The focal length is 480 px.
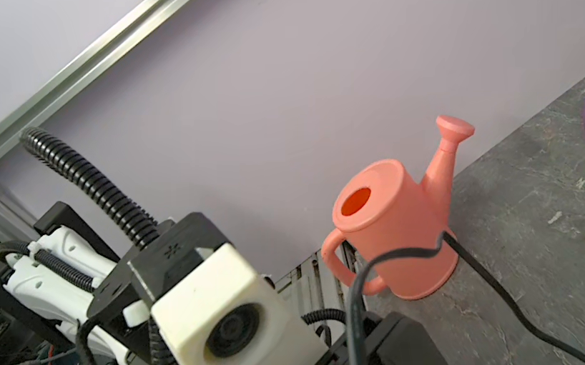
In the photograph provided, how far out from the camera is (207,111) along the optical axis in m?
0.626

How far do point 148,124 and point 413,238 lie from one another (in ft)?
1.161

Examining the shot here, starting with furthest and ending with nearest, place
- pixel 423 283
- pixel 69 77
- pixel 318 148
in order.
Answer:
pixel 318 148 > pixel 69 77 > pixel 423 283

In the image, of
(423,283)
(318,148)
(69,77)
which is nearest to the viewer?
(423,283)

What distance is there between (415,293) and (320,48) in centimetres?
29.8

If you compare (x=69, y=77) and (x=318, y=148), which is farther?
(x=318, y=148)

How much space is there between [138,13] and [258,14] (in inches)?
5.22

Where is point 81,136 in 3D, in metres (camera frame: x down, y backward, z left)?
(-0.057, -0.636, 0.252)

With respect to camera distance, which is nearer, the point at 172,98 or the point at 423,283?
the point at 423,283

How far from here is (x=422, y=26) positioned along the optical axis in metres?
0.586

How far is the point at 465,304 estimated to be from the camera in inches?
18.90

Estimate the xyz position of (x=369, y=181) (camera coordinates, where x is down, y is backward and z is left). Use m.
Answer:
(-0.003, -0.528, -0.089)

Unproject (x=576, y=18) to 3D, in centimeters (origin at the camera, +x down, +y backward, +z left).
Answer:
(-20.8, -58.6, -38.4)

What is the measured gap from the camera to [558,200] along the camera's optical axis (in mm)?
478

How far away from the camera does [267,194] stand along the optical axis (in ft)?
2.228

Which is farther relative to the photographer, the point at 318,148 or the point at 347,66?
the point at 318,148

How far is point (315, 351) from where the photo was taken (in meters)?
0.209

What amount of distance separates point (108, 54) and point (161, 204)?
0.648ft

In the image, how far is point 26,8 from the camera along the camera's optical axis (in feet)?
1.874

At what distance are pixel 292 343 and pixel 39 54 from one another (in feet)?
1.744

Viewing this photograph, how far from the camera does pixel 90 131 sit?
0.633m

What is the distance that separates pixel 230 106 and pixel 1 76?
0.257 m

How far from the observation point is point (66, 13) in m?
0.574
